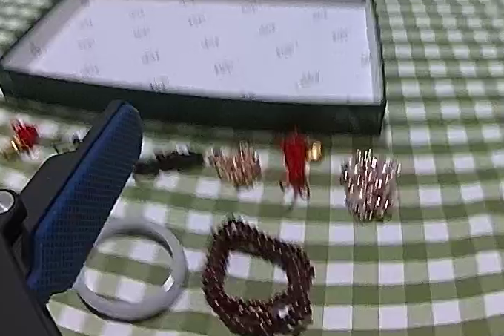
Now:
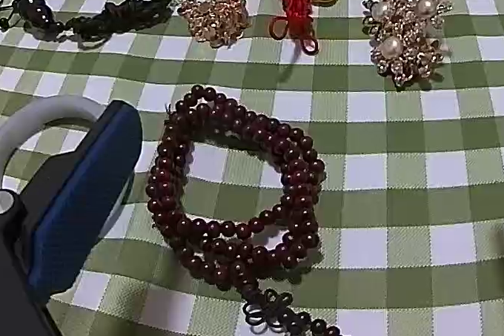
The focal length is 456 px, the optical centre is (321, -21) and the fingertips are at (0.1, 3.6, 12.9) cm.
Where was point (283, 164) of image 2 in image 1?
[288, 268]
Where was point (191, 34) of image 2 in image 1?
[220, 177]
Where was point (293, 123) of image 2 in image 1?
[294, 243]
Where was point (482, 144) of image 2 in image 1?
[415, 259]
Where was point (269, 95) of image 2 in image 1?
[277, 224]
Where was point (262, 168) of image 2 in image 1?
[274, 270]
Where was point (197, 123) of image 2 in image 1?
[231, 241]
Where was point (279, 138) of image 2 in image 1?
[285, 252]
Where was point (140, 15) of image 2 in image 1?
[181, 162]
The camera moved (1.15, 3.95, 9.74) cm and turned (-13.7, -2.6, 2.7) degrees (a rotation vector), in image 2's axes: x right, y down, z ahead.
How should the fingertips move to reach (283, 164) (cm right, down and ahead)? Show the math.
Same point in image 1: (288, 268)
Lens distortion: noticeable, but triangulation still works here
With the camera's turn undone = (288, 268) rotated by (13.7, 2.6, -2.7) degrees = (321, 133)
Disparity in x = 321 - 283 = 38 px
Pixels from centre = 321 - 321 = 0 px
Depth = (focal length * move right - pixels from centre * move ahead) / disparity = (456 * 1.15 - 0 * 9.74) / 38 = (524.4 - 0) / 38 = 524.4 / 38 = 13.8 cm
Right of the camera ~ -1.2 cm
Down from the camera ~ 5.9 cm
Offset = (right, down, depth) - fingertips = (-1.2, 5.9, 13.8) - (0.1, 3.6, 12.9) = (-1.3, 2.3, 0.9) cm
Between the fingers? no
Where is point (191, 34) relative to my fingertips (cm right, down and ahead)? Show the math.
Same point in image 1: (220, 177)
Lens distortion: too large to triangulate
Depth ~ 20.5 cm
Right of the camera ~ -6.1 cm
Down from the camera ~ 2.5 cm
Offset = (right, down, depth) - fingertips = (-6.1, 2.5, 20.5) - (0.1, 3.6, 12.9) = (-6.2, -1.1, 7.6) cm
Between the fingers? no
